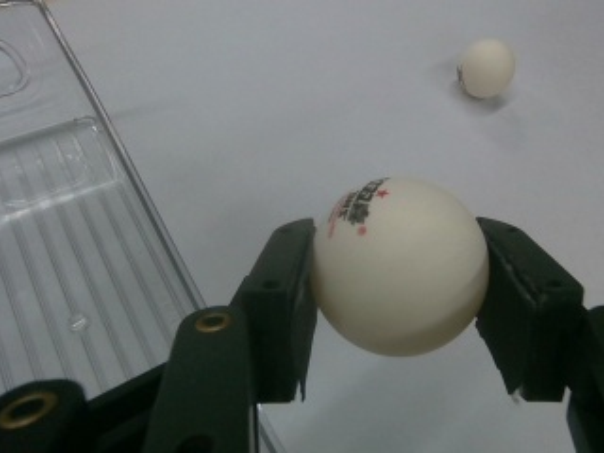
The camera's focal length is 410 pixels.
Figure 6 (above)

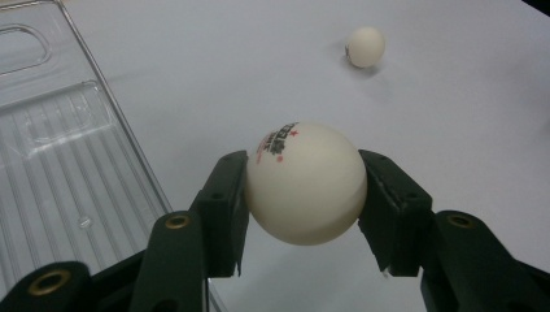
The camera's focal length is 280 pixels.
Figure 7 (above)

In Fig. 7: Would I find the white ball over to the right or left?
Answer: Right.
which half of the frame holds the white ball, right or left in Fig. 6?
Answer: Right.
